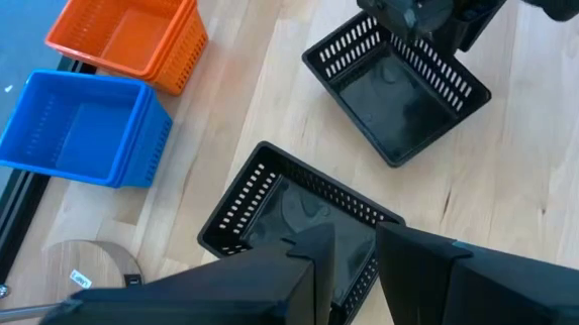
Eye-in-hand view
Prompt: If the camera pans right, will the blue basket @ (x=87, y=131) drift toward the middle of the frame?
Response: no

Prompt: If one sentence says the blue basket @ (x=87, y=131) is not left of centre and another says the blue basket @ (x=87, y=131) is not right of centre, which sentence is correct, the second or the first?
Response: the second

